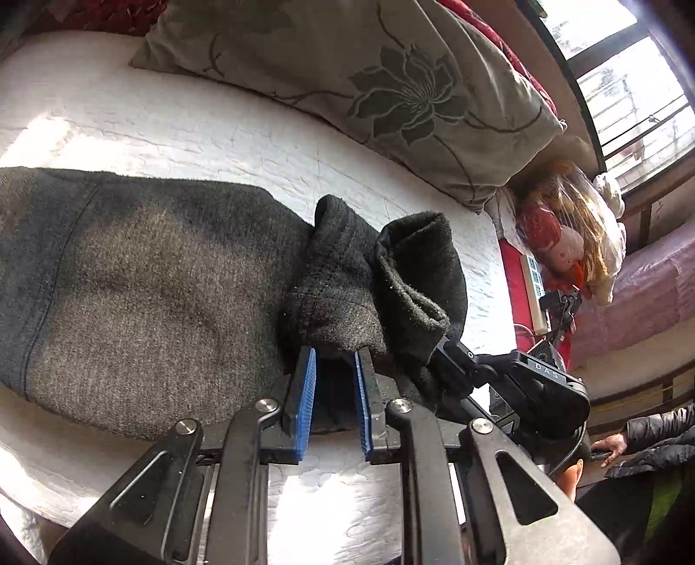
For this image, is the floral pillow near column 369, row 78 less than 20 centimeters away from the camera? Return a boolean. False
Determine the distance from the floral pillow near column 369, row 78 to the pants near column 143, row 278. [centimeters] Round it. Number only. 33
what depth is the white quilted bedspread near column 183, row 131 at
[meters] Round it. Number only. 0.18
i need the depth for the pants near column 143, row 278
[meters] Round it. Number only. 0.09
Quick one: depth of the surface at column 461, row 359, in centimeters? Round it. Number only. 17
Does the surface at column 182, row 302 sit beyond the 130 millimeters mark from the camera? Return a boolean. False
